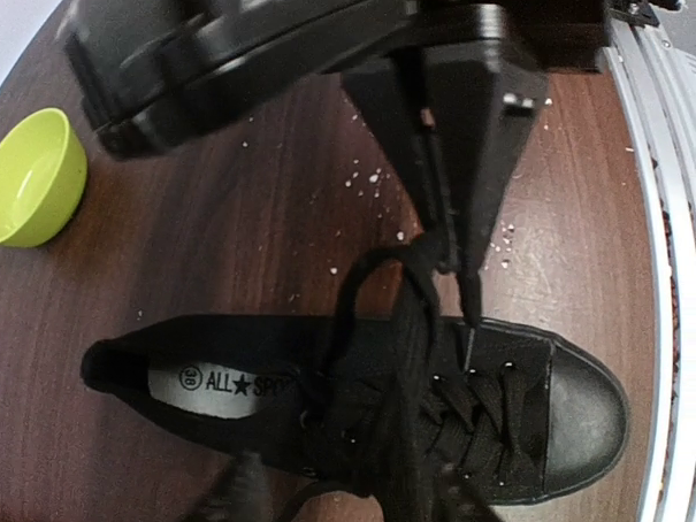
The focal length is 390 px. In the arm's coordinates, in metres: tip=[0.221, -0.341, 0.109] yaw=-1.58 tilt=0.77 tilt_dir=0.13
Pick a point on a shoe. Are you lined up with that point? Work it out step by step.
Shoe: at (362, 406)
Spot straight below the gripper: (357, 450)
Error right in the picture ≈ 0.003 m
Error up in the picture ≈ 0.017 m
Picture right, in the arm's axes = (cos(yaw), sin(yaw)) = (cos(-1.58), sin(-1.58)) = (-0.009, -1.000)
Picture up, in the arm's axes = (-sin(yaw), cos(yaw)) = (1.000, -0.009)
Move = error right * picture right + error up * picture up = 0.003 * (-0.009, -1.000) + 0.017 * (1.000, -0.009) = (0.017, -0.003) m
Target = tip + move = (0.221, -0.341) + (0.017, -0.003) = (0.238, -0.344) m
Length of the move = sqrt(0.017^2 + (-0.003)^2) = 0.017 m
Lined up (within 0.02 m)? 0.017 < 0.02, so yes
